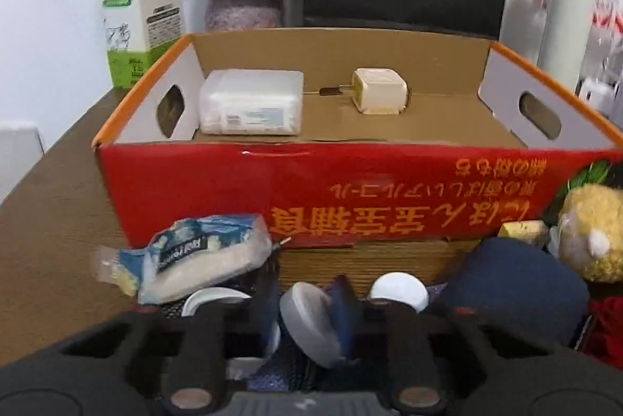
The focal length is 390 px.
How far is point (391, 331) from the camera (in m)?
0.083
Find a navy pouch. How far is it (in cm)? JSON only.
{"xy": [510, 293], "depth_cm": 14.3}
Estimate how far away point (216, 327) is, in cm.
8.2
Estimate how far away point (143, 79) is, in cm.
23.8
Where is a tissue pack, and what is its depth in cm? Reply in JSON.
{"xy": [202, 257], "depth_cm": 15.9}
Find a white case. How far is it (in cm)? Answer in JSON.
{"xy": [252, 102], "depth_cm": 29.9}
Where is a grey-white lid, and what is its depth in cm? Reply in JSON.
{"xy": [312, 330], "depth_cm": 13.8}
